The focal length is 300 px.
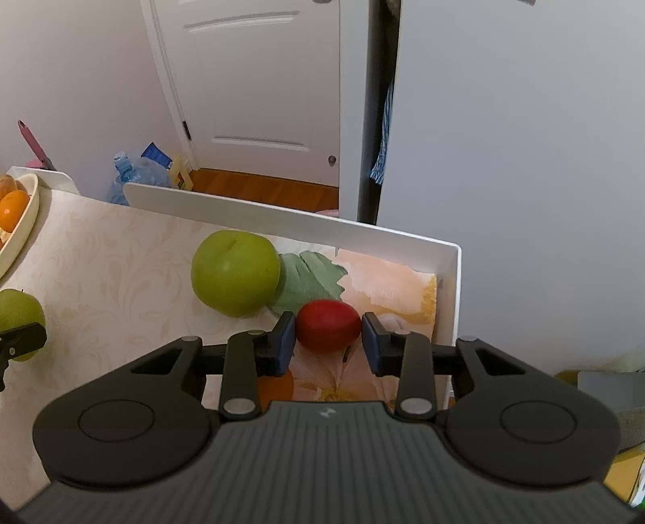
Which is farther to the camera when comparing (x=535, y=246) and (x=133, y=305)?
(x=535, y=246)

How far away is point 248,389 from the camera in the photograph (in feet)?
0.210

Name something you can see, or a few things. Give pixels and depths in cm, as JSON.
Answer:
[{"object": "small red fruit", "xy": [327, 329], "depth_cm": 13.3}]

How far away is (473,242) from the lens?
26.5 cm

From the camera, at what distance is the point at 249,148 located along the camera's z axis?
1.288 m

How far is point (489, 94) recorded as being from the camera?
0.505 feet

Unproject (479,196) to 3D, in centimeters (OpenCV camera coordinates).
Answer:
(12.5, -4.3, 22.0)

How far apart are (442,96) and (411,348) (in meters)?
0.161

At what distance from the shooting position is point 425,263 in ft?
0.589

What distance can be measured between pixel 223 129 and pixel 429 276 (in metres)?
1.304

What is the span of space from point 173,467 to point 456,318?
0.137 meters

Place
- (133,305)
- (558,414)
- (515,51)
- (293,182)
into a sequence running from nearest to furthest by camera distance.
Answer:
(558,414), (515,51), (133,305), (293,182)

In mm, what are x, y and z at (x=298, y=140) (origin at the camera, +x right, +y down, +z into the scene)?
(-112, -452, 1189)

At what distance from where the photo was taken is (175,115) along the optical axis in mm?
1198

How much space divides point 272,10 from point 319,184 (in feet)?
2.635

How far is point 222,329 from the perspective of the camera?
0.177 m

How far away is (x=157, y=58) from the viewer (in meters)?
0.950

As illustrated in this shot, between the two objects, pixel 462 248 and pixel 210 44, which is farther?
pixel 210 44
